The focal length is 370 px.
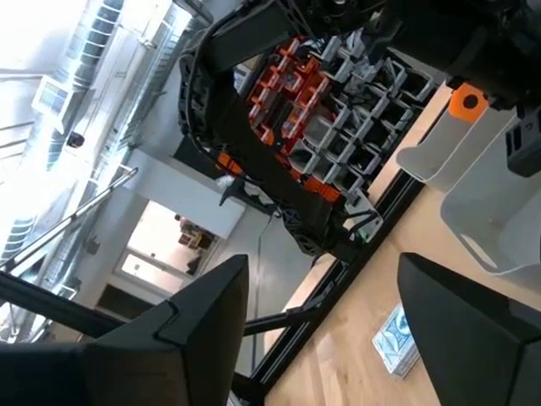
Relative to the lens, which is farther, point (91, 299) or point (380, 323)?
point (91, 299)

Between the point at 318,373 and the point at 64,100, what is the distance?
401.6 centimetres

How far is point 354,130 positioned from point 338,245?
5.430 feet

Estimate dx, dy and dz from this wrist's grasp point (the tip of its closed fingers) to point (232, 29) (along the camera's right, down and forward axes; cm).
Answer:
(-5.0, -18.0, 23.1)

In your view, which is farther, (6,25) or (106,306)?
(106,306)

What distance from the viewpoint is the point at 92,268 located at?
4808 millimetres

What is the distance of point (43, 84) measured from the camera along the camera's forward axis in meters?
3.69

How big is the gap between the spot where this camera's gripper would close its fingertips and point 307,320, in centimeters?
60.4

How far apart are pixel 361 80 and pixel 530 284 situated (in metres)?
1.96

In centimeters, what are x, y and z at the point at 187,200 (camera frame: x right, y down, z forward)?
(-112.0, -3.8, 502.3)

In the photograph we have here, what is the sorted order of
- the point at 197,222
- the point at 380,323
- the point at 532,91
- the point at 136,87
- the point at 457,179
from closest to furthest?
the point at 532,91 → the point at 457,179 → the point at 380,323 → the point at 136,87 → the point at 197,222

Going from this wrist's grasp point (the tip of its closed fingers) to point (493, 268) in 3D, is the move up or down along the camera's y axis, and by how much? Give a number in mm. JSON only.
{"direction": "down", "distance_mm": 38}

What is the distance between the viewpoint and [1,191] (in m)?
3.94

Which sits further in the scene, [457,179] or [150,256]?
[150,256]

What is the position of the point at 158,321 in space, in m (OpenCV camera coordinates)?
(-0.020, 0.021, 0.065)

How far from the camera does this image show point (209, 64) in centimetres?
38.3

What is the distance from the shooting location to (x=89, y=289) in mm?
4800

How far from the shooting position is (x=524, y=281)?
283 millimetres

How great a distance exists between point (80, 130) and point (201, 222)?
1835 millimetres

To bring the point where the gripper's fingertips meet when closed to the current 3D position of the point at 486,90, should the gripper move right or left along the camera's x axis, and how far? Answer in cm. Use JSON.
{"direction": "right", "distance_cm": 15.4}

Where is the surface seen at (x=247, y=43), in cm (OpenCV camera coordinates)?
(-2.1, -15.0, 34.4)

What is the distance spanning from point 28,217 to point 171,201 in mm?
1617

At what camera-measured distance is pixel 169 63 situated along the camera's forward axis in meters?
4.68

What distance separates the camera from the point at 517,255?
362mm

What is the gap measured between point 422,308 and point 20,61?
4.22 meters

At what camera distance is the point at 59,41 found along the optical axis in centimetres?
369.5

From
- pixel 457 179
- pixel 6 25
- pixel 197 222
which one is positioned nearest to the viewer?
pixel 457 179
